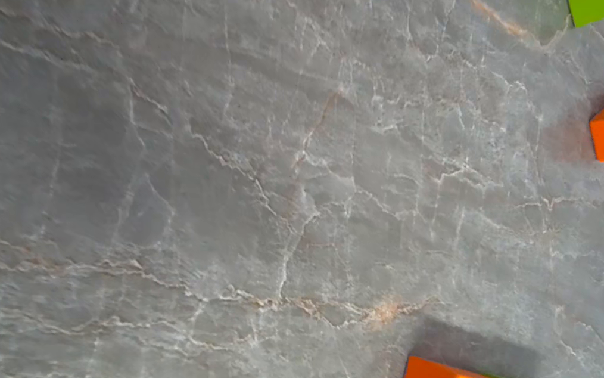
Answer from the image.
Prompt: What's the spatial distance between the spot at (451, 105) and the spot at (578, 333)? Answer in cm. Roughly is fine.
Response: 19

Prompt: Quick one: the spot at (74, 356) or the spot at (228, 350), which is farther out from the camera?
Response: spot at (228, 350)

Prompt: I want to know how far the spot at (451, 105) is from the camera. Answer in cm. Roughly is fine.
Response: 23

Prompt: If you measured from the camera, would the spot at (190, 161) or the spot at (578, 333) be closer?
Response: spot at (190, 161)

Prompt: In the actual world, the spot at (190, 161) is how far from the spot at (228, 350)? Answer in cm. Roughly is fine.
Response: 7

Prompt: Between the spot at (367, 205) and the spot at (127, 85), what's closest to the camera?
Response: spot at (127, 85)

